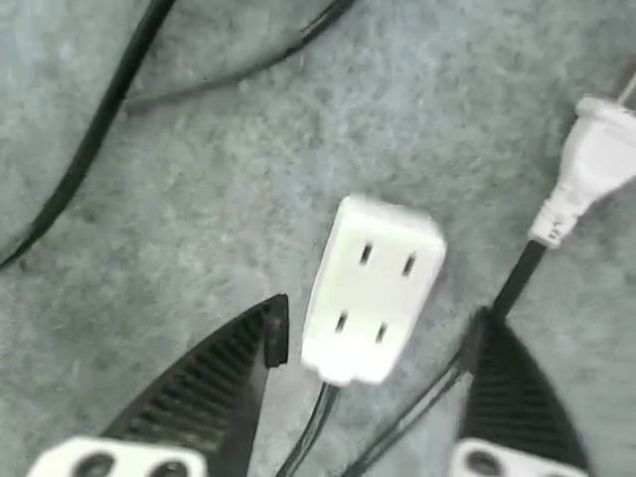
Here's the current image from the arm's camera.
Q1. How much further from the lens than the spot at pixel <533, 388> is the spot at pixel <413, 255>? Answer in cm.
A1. 3.3

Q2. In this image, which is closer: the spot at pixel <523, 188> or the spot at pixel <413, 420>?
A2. spot at pixel <523, 188>

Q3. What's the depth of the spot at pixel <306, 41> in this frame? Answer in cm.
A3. 13.0

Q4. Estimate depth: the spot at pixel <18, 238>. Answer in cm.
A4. 15.5

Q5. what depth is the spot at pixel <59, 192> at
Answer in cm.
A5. 14.8

